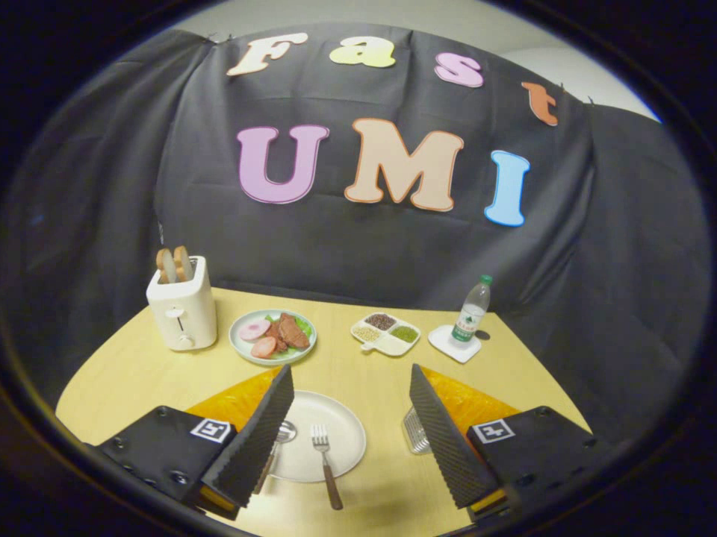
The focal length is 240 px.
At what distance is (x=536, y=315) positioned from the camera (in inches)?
37.04

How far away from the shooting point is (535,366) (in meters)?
0.501

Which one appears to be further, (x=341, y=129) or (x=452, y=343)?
(x=341, y=129)

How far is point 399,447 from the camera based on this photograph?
0.933 feet

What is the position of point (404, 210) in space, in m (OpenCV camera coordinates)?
(0.156, -0.228, 0.806)

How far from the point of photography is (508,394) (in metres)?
0.404

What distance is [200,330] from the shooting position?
0.416 meters

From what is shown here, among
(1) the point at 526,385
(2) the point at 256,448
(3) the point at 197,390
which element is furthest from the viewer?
(1) the point at 526,385

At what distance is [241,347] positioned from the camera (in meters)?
0.477

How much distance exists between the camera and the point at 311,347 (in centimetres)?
49.3

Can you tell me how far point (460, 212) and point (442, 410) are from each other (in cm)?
85.9

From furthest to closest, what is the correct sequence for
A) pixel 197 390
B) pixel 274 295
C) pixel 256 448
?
pixel 274 295 → pixel 197 390 → pixel 256 448

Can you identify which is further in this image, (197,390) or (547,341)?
(547,341)

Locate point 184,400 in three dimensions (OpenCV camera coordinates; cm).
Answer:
(-31.6, 26.9, 29.2)

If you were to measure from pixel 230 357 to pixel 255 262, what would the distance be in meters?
0.470

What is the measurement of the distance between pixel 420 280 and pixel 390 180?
1.405ft

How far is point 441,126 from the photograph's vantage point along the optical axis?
695 mm

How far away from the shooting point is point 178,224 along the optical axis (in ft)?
2.429

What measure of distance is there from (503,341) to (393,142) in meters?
0.829

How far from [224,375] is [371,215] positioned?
2.252 feet

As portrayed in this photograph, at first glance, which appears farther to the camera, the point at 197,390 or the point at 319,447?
the point at 197,390

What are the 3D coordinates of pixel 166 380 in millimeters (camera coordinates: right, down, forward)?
(-381, 247, 317)

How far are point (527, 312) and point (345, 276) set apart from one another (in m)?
0.872
